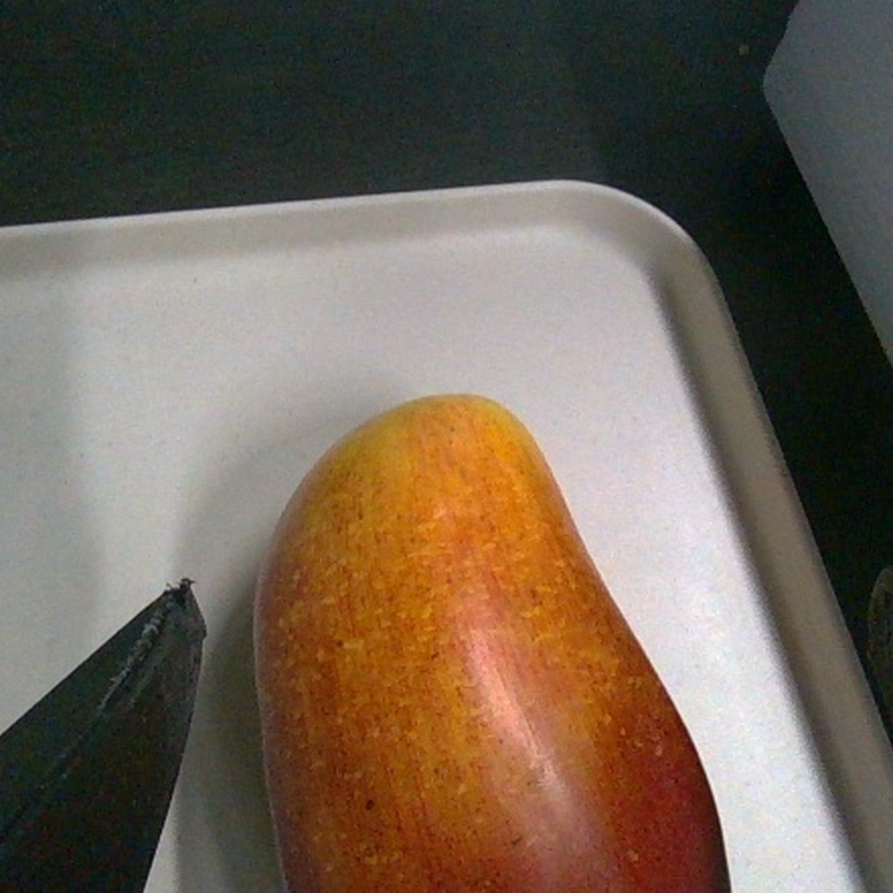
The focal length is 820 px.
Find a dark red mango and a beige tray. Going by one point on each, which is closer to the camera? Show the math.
Dark red mango: at (482, 681), depth ≈ 10.0 cm
Beige tray: at (35, 399), depth ≈ 17.3 cm
Comparison: 10.0 < 17.3
Closer to the camera: dark red mango
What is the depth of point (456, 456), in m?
0.120
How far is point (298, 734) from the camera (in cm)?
10.3
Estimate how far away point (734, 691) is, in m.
0.153
